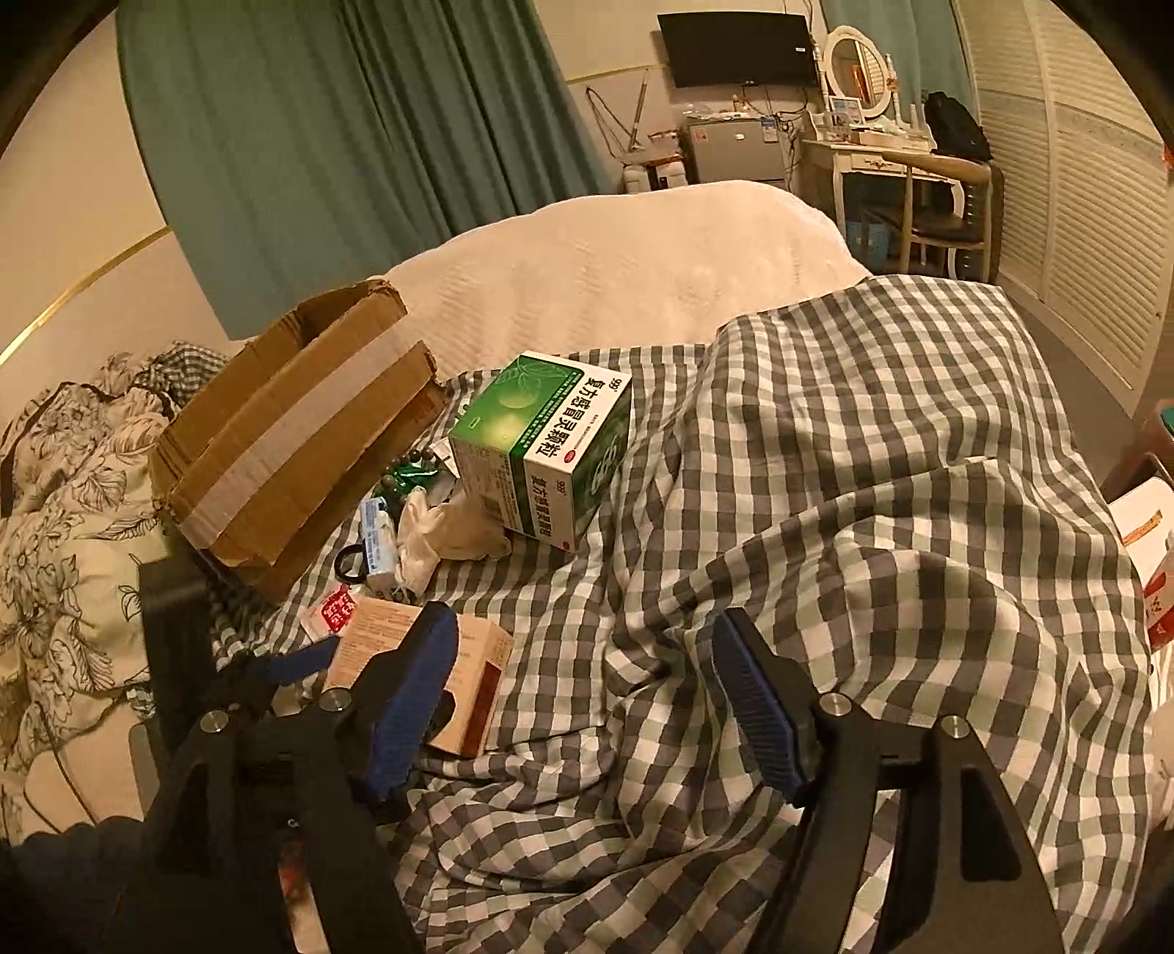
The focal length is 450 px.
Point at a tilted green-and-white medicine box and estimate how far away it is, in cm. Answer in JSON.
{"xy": [547, 448], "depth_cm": 23.2}
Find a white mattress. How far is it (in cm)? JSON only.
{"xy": [624, 257], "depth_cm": 50.7}
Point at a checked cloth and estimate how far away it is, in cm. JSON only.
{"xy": [844, 514], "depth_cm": 18.2}
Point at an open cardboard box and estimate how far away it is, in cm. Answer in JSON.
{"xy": [294, 434], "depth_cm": 29.7}
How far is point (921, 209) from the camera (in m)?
1.261
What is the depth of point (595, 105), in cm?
163.8
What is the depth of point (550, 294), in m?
0.489
